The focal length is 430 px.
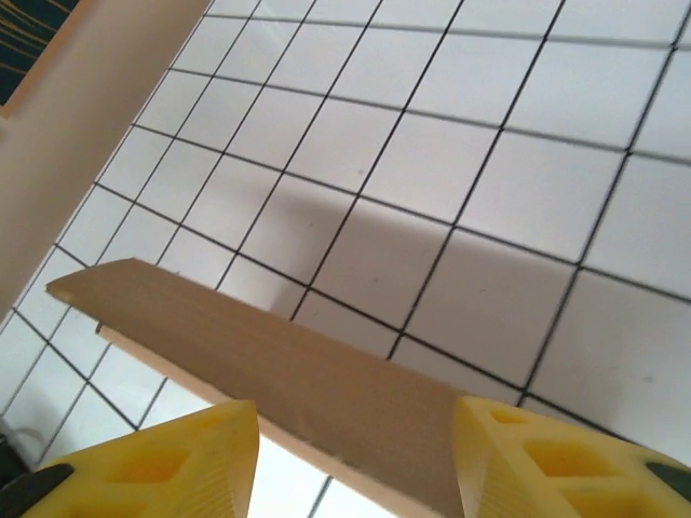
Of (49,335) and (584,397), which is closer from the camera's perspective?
(584,397)

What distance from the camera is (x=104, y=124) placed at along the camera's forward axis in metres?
0.634

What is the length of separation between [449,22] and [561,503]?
0.487m

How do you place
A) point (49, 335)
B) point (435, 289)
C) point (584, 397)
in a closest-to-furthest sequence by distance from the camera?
point (584, 397)
point (435, 289)
point (49, 335)

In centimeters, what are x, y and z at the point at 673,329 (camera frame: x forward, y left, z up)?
(27.4, -21.3, -4.3)

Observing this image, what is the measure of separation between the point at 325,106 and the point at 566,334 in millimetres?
333

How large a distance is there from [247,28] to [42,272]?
435mm

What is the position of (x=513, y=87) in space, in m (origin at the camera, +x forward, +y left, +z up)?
(0.384, -0.152, 0.159)

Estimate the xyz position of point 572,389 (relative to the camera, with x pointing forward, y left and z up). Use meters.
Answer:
(0.285, -0.153, -0.084)

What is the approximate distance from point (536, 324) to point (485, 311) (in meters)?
0.037

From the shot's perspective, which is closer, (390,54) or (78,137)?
(390,54)

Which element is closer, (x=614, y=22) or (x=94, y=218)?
(x=614, y=22)

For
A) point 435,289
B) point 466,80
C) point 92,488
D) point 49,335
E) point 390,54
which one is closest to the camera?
point 92,488

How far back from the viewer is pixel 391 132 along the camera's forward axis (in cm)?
42.1

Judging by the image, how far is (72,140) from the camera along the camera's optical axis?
61.1 centimetres

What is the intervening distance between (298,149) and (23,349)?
431mm

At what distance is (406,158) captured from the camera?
15.87 inches

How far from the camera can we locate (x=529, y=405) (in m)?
0.292

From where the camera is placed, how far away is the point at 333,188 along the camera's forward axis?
426mm

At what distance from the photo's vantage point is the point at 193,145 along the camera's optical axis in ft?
1.768

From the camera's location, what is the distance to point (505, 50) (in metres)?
0.401

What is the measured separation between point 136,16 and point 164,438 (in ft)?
2.426

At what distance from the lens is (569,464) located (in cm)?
6.7
